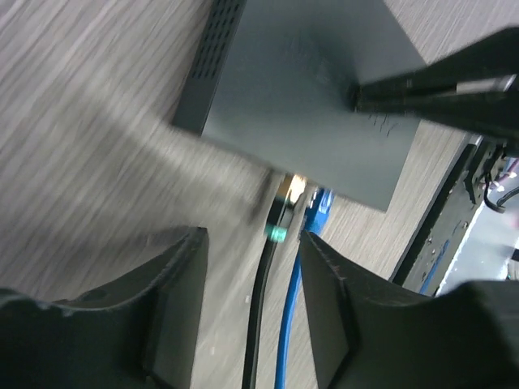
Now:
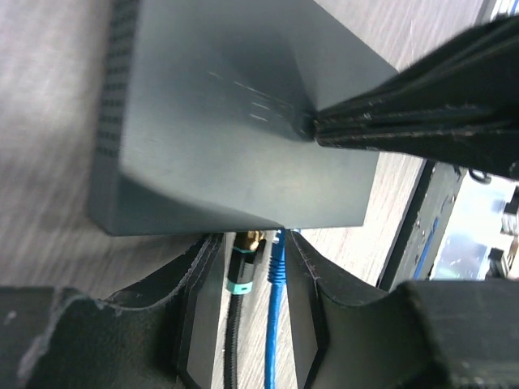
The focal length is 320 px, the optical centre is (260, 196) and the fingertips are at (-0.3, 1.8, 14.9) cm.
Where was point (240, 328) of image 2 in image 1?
[268, 280]
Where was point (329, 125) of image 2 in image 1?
[372, 92]
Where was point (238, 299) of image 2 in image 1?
[271, 247]
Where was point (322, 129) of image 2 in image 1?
[364, 96]
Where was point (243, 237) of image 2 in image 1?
[285, 186]
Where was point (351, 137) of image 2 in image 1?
[391, 102]
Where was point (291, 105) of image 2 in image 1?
[342, 75]
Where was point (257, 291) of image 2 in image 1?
[286, 248]
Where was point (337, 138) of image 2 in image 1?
[378, 103]
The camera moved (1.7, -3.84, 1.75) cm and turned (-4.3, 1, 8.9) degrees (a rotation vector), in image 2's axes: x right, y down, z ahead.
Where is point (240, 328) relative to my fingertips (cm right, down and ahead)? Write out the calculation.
In image 1: (268, 280)
Lens distortion: small
Without the rotation = (268, 280) rotated by (4.3, -1, -8.9) degrees = (273, 253)
Shift in y = 253 − 328 = -75 px
Pixels from centre = 253 − 196 = 57 px
Depth = (focal length × move down − pixels from centre × move ahead) / shift = (320 × (-3.84) − 57 × 1.75) / (-75) = (-1228.8 − 99.75) / (-75) = -1328.55 / (-75) = 17.7 cm
Right of the camera = (x − centre x) × depth / focal length = (240 − 260) × 17.7 / 320 = -1.1 cm
Down from the camera = (y − centre y) × depth / focal length = (328 − 196) × 17.7 / 320 = 7.3 cm
Offset = (right, down, depth) − fingertips = (-1.1, 7.3, 17.7) − (-0.3, 1.8, 14.9) = (-0.8, 5.5, 2.8) cm
Between the fingers? no
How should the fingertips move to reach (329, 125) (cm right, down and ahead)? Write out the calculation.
In image 1: (372, 92)
Lens distortion: small
Without the rotation = (372, 92) rotated by (4.3, -1, -8.9) degrees = (349, 49)
Shift in y = 49 − 125 = -76 px
Pixels from centre = 49 − 196 = -147 px
Depth = (focal length × move down − pixels from centre × move ahead) / shift = (320 × (-3.84) − (-147) × 1.75) / (-76) = (-1228.8 − (-257.25)) / (-76) = -971.55 / (-76) = 12.8 cm
Right of the camera = (x − centre x) × depth / focal length = (329 − 260) × 12.8 / 320 = 2.8 cm
Down from the camera = (y − centre y) × depth / focal length = (125 − 196) × 12.8 / 320 = -2.8 cm
Offset = (right, down, depth) − fingertips = (2.8, -2.8, 12.8) − (-0.3, 1.8, 14.9) = (3.1, -4.6, -2.1) cm
Between the fingers? no
